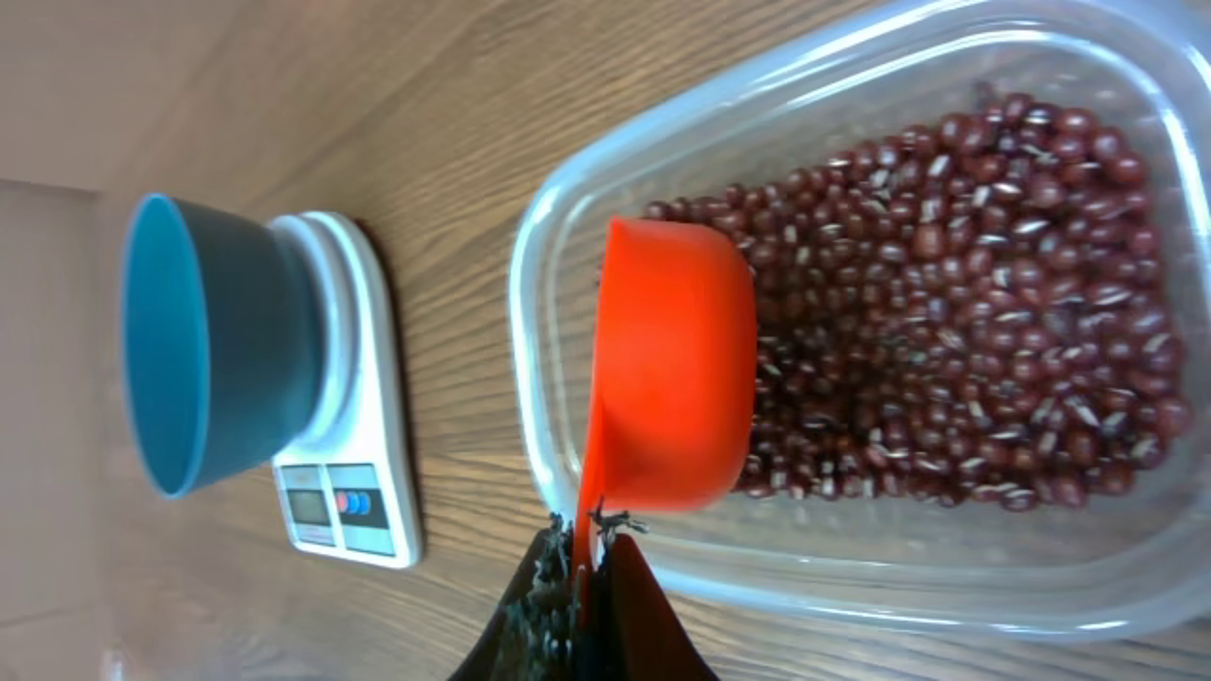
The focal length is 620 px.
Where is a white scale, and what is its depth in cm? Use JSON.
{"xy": [343, 473], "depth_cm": 37.1}
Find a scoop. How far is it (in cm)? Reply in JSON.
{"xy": [674, 350], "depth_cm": 10.7}
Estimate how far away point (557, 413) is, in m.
0.180
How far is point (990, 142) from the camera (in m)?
0.131
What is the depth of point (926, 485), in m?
0.153
